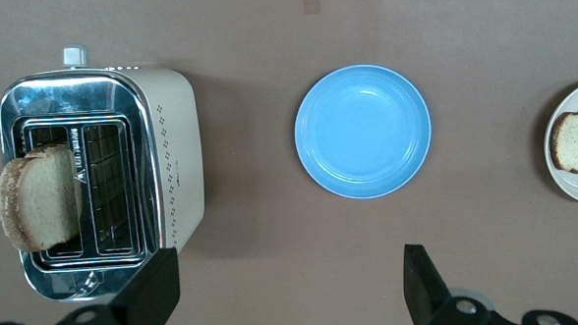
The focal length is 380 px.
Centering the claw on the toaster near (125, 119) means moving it 18.5 centimeters to the left and 3.5 centimeters up.
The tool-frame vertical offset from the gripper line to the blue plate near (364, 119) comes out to 1.5 centimeters up.
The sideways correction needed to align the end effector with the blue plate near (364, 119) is 7.8 centimeters to the right.
